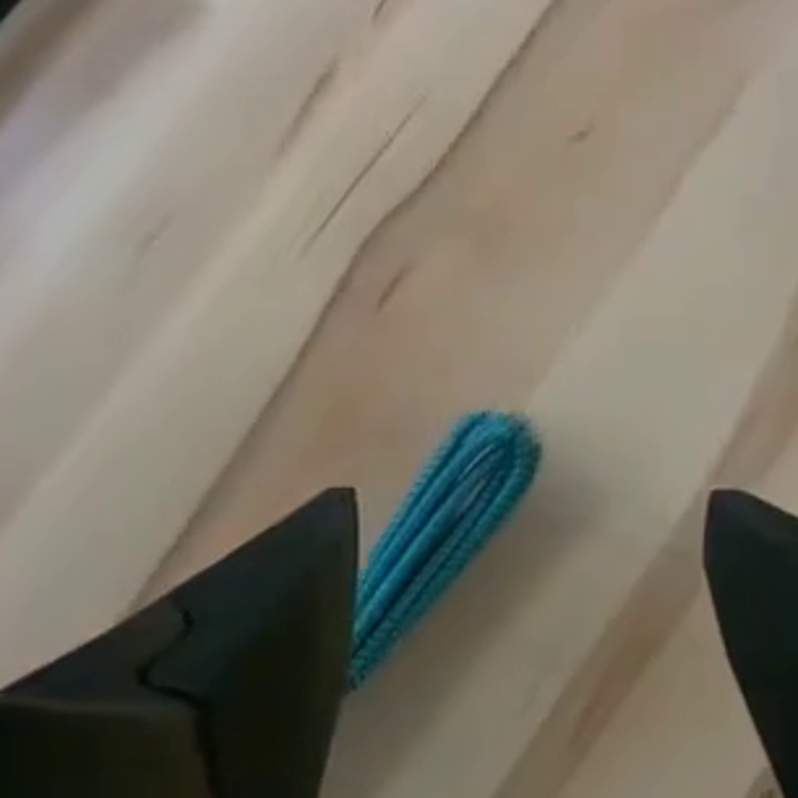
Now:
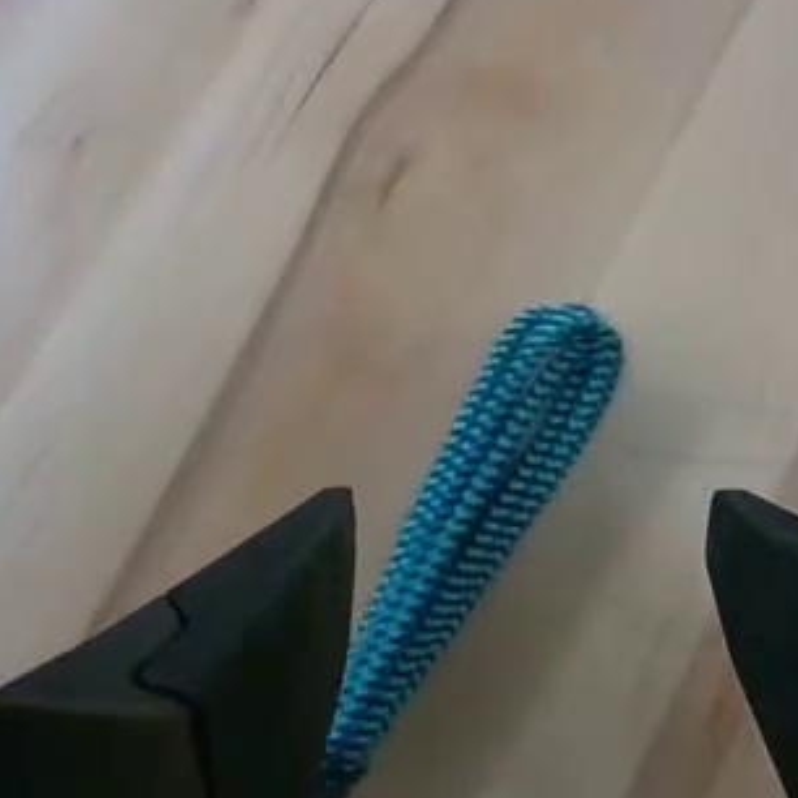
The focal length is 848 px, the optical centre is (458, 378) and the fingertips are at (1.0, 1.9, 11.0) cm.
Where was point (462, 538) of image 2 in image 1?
[405, 578]
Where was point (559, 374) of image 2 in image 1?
[487, 468]
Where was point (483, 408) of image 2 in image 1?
[433, 481]
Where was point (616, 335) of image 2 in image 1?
[534, 442]
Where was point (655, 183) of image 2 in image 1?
[592, 314]
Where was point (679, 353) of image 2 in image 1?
[592, 449]
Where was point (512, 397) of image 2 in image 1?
[453, 479]
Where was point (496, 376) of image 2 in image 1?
[444, 459]
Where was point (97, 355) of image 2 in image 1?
[153, 403]
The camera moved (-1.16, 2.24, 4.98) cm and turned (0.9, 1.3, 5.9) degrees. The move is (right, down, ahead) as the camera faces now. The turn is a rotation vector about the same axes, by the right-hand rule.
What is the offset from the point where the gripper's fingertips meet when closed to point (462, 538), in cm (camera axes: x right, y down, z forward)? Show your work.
In image 1: (405, 578)
Lens distortion: small
With the camera's turn undone = (405, 578) rotated by (-0.9, -1.3, -5.9) degrees = (407, 598)
Shift in y = 598 - 538 = 60 px
Pixels from centre = 598 - 378 = 220 px
Depth = (focal length * move down - pixels from centre * move ahead) / shift = (848 * 2.24 - 220 * 4.98) / 60 = (1899.52 - 1095.6) / 60 = 803.92 / 60 = 13.4 cm
Right of the camera = (x - centre x) * depth / focal length = (462 - 458) * 13.4 / 848 = 0.1 cm
Down from the camera = (y - centre y) * depth / focal length = (538 - 378) * 13.4 / 848 = 2.5 cm
From the fingertips = (right, down, depth) - fingertips = (0.1, 2.5, 13.4) - (1.0, 1.9, 11.0) = (-0.9, 0.6, 2.4) cm
Between the fingers? no
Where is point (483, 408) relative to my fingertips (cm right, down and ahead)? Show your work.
In image 1: (433, 481)
Lens distortion: small
With the camera's turn undone = (433, 481) rotated by (-0.9, -1.3, -5.9) degrees = (425, 498)
Shift in y = 498 - 408 = 90 px
Pixels from centre = 498 - 378 = 120 px
Depth = (focal length * move down - pixels from centre * move ahead) / shift = (848 * 2.24 - 120 * 4.98) / 90 = (1899.52 - 597.6) / 90 = 1301.92 / 90 = 14.5 cm
Right of the camera = (x - centre x) * depth / focal length = (483 - 458) * 14.5 / 848 = 0.4 cm
Down from the camera = (y - centre y) * depth / focal length = (408 - 378) * 14.5 / 848 = 0.5 cm
From the fingertips = (right, down, depth) - fingertips = (0.4, 0.5, 14.5) - (1.0, 1.9, 11.0) = (-0.6, -1.4, 3.5) cm
Between the fingers? no
